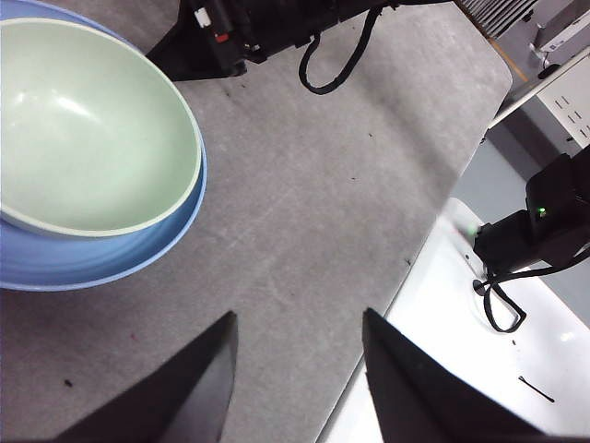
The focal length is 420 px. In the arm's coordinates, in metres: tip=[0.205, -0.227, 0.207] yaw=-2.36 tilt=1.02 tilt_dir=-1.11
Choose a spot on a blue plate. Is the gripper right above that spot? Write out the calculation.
Blue plate: pixel (38, 262)
Where the gripper would land: (165, 418)
Error right in the image: about -0.089 m
Error up in the image: about 0.062 m
Image right, in the arm's axes = (cos(yaw), sin(yaw)) = (cos(-2.36), sin(-2.36)) = (-0.710, -0.704)
Image up, in the arm's axes = (-sin(yaw), cos(yaw)) = (0.704, -0.710)
Move = error right * image right + error up * image up = -0.089 * (-0.710, -0.704) + 0.062 * (0.704, -0.710) = (0.107, 0.019) m
Target = tip + move = (0.205, -0.227) + (0.107, 0.019) = (0.312, -0.208) m
Distance to move = sqrt(0.107^2 + 0.019^2) = 0.109 m
Lined up (within 0.02 m)? 0.109 >= 0.02, so no
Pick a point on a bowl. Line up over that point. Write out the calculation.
Bowl: pixel (101, 138)
Where the gripper would land: (165, 418)
Error right in the image: about -0.081 m
Error up in the image: about 0.161 m
Image right, in the arm's axes = (cos(yaw), sin(yaw)) = (cos(-2.36), sin(-2.36)) = (-0.710, -0.704)
Image up, in the arm's axes = (-sin(yaw), cos(yaw)) = (0.704, -0.710)
Move = error right * image right + error up * image up = -0.081 * (-0.710, -0.704) + 0.161 * (0.704, -0.710) = (0.171, -0.057) m
Target = tip + move = (0.205, -0.227) + (0.171, -0.057) = (0.376, -0.284) m
Distance to move = sqrt(0.171^2 + (-0.057)^2) = 0.180 m
Lined up before moving (within 0.02 m)? 0.180 >= 0.02, so no
